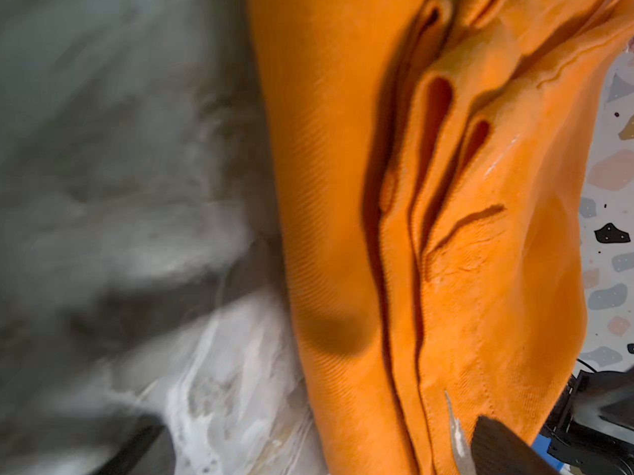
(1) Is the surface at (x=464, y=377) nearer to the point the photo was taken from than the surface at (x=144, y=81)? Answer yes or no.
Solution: no
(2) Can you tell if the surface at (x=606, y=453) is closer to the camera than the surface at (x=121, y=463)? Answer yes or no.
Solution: no
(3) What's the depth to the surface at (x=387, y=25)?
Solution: Approximately 7.9 centimeters.
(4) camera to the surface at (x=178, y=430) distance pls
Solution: 9.9 centimeters or so.
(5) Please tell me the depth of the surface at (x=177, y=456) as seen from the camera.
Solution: 10.1 centimeters, roughly.
